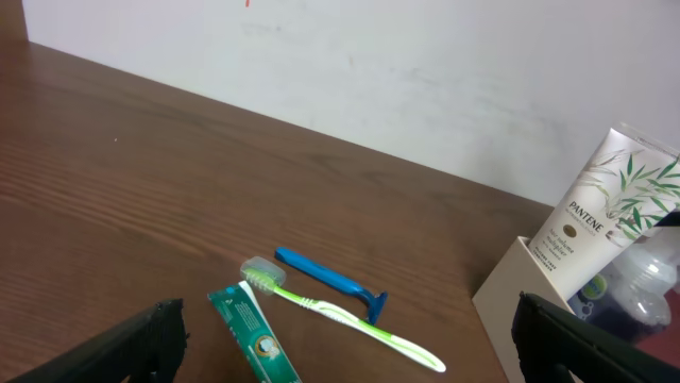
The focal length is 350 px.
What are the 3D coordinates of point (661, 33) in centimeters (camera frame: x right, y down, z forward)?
(46.2, -23.0, 49.5)

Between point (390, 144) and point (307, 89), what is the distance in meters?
0.172

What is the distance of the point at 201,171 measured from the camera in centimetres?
41.6

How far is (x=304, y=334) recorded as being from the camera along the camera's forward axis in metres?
0.276

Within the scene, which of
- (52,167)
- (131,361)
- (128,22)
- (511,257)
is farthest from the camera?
(128,22)

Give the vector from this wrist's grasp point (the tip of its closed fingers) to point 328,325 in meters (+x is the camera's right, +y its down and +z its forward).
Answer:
(-0.010, 0.078, 0.195)

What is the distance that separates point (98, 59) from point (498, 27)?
0.654m

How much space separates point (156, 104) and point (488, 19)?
1.683 feet

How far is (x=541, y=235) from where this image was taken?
311 millimetres

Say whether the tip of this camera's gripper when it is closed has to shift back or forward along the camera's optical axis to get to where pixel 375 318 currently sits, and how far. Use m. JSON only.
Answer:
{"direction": "forward", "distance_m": 0.205}

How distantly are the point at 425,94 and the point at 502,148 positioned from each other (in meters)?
0.170

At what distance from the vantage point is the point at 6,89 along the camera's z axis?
1.438 feet

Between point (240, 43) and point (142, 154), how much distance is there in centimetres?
25.2

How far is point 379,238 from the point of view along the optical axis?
16.17 inches

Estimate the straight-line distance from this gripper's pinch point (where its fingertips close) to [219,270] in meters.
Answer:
0.237

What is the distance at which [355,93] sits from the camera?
1.888 ft

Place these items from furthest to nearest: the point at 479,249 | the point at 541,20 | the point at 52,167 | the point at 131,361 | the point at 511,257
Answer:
1. the point at 541,20
2. the point at 479,249
3. the point at 52,167
4. the point at 511,257
5. the point at 131,361

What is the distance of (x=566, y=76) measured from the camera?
533 millimetres

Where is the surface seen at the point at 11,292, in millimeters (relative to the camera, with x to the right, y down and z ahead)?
(-229, 69, 236)

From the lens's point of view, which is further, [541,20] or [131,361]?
[541,20]

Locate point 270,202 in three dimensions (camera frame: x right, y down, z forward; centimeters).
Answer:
(-8.4, 1.2, 40.6)

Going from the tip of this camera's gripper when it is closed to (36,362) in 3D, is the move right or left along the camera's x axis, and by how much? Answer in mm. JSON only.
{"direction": "left", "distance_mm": 184}

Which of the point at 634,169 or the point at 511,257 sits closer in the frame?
the point at 634,169

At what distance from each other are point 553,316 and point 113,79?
0.666 meters

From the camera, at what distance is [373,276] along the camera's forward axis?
35.6cm

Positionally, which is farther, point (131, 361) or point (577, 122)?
point (577, 122)

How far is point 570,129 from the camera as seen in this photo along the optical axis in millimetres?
575
